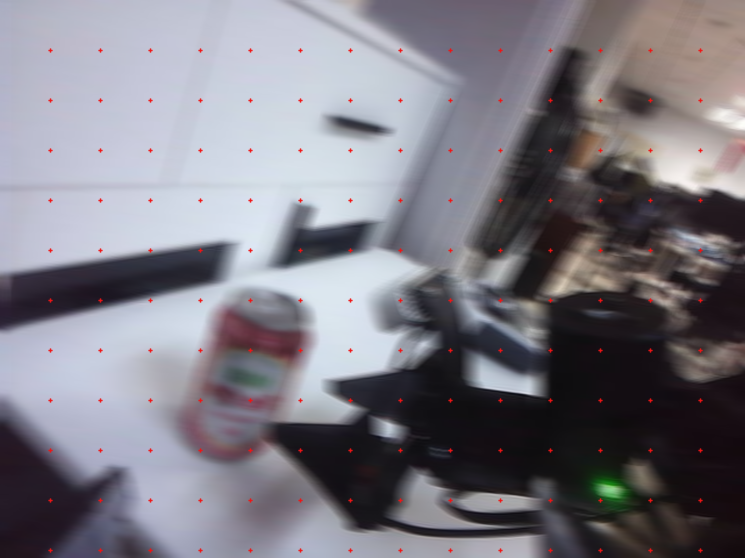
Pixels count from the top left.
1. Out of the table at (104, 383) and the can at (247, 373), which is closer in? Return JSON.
{"value": "can"}
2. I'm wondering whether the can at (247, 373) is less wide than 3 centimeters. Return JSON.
{"value": false}
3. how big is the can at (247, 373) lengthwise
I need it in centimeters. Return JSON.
{"value_cm": 12.5}
